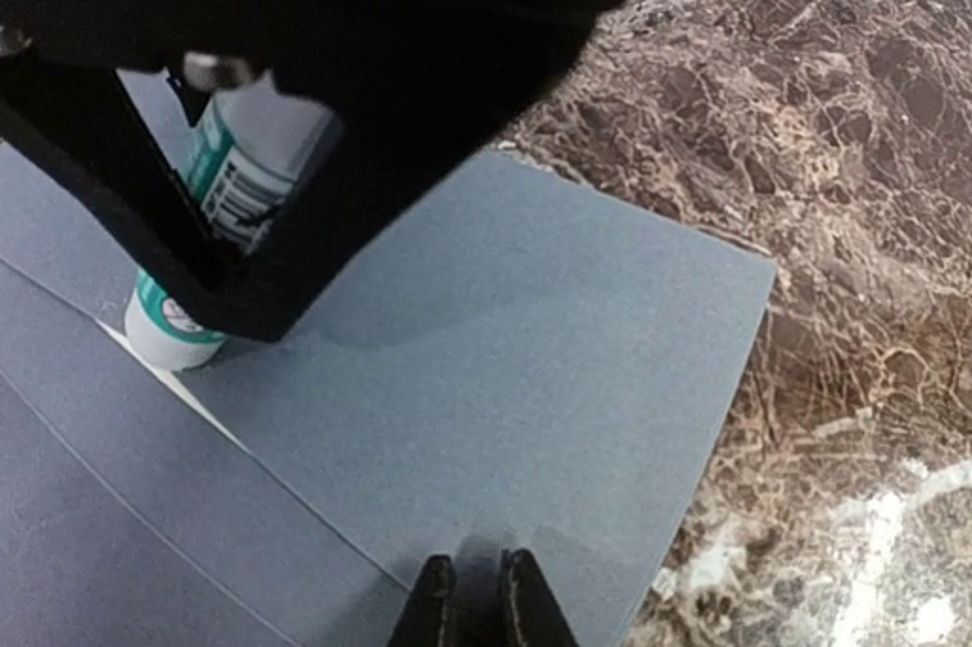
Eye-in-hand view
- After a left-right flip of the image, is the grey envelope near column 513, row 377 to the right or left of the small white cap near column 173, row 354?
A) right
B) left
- B)
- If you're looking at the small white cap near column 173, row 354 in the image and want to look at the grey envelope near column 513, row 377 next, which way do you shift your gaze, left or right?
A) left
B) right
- B)
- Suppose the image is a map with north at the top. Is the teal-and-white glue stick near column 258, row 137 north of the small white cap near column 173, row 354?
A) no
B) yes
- B)
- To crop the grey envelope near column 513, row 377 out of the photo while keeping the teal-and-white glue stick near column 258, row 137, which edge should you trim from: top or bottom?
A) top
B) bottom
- B)
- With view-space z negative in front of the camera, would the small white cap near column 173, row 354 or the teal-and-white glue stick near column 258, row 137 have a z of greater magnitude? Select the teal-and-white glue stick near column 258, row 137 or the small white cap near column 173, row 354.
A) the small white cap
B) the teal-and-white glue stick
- A)
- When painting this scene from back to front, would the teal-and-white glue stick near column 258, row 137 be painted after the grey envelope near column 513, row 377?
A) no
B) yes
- B)
